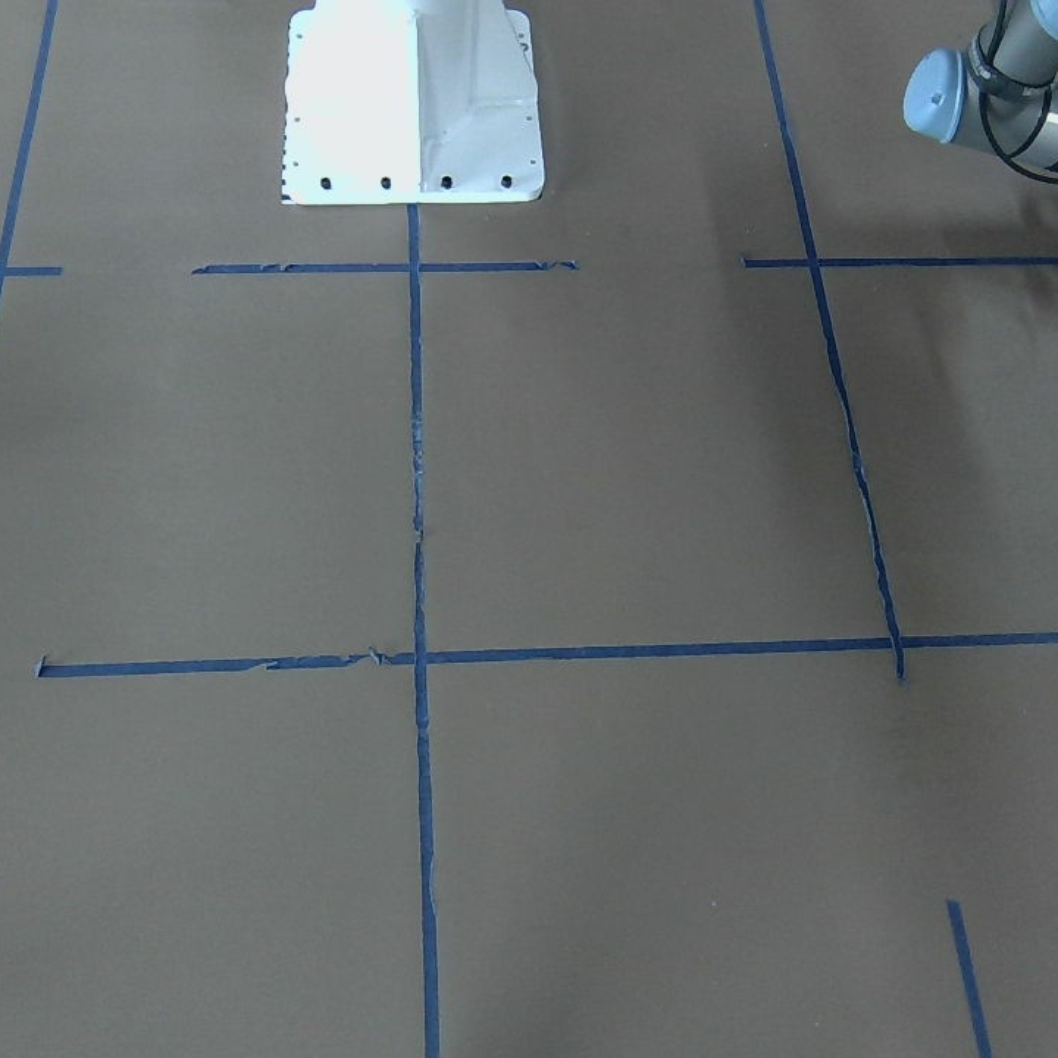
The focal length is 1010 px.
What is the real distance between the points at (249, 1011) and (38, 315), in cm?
64.6
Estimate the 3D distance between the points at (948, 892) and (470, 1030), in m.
0.377
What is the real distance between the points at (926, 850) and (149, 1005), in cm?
59.2
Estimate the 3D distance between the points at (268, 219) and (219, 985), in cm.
70.1
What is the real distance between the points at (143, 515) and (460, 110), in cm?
52.2
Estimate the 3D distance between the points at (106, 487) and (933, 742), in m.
0.729
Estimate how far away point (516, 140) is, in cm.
105.3
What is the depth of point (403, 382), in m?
0.940
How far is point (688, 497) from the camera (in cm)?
90.9
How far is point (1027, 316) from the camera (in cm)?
100.9
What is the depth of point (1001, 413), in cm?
96.1
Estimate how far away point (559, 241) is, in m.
1.020
